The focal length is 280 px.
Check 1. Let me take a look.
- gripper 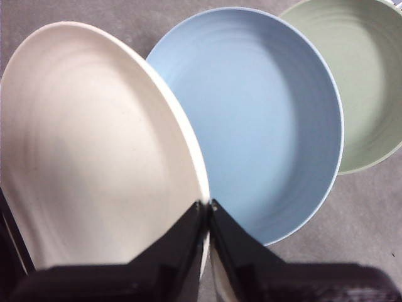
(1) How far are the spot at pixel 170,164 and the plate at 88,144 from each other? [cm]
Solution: Approx. 6.7 cm
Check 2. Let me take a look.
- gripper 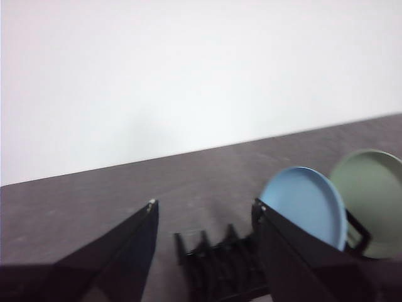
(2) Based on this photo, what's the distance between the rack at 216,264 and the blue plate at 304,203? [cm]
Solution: Approx. 20.0 cm
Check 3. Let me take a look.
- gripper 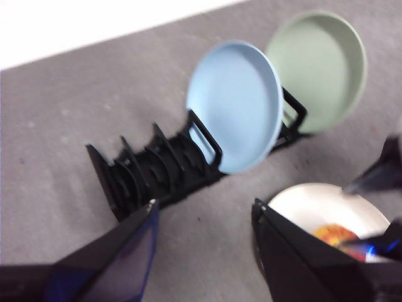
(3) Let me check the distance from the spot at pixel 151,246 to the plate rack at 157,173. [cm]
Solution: Approx. 36.3 cm
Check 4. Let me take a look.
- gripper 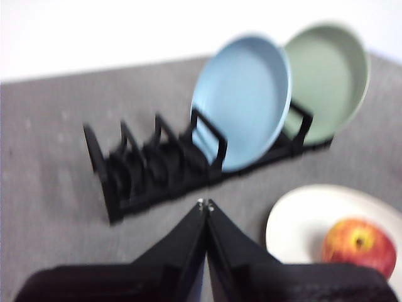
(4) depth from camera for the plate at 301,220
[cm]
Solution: Approx. 38.6 cm
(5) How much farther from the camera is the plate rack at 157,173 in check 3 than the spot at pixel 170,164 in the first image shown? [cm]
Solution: 32.6 cm
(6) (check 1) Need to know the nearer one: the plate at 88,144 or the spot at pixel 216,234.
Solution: The spot at pixel 216,234
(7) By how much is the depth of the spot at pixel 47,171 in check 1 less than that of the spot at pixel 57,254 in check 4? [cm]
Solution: 12.0 cm
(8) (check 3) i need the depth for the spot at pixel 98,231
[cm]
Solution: Approx. 43.3 cm
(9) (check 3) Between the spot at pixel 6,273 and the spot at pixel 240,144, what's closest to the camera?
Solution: The spot at pixel 6,273
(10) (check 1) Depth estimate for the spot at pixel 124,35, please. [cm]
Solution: Approx. 39.4 cm
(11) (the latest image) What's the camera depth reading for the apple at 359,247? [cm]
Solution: Approx. 29.5 cm
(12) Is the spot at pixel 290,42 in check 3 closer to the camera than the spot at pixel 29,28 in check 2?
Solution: Yes
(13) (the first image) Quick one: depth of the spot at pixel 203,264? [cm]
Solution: Approx. 12.6 cm
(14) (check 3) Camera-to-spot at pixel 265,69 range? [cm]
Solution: Approx. 40.1 cm
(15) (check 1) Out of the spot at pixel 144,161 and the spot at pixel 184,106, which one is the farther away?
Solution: The spot at pixel 184,106
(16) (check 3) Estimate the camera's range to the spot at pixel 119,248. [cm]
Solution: Approx. 8.7 cm
